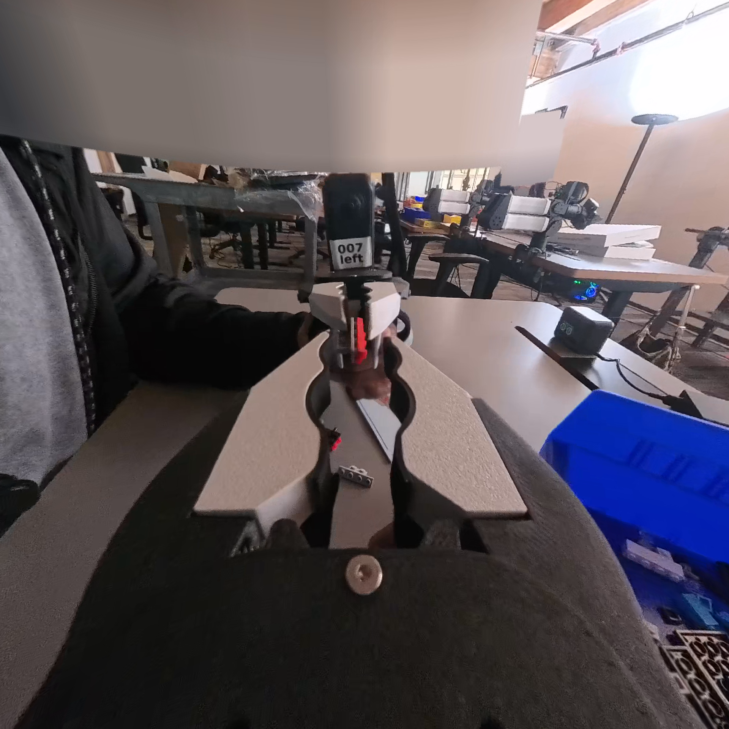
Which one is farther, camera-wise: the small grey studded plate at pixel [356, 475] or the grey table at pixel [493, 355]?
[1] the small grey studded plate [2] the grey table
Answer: 2
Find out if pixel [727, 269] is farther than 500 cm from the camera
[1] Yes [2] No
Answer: 2
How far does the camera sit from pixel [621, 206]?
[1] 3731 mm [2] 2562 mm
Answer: 1
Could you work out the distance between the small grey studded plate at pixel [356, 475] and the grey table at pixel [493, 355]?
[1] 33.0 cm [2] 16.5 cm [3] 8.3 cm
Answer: 1
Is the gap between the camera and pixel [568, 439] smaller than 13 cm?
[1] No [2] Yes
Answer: 1
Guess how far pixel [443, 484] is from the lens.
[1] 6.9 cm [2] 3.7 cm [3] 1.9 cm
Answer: 1
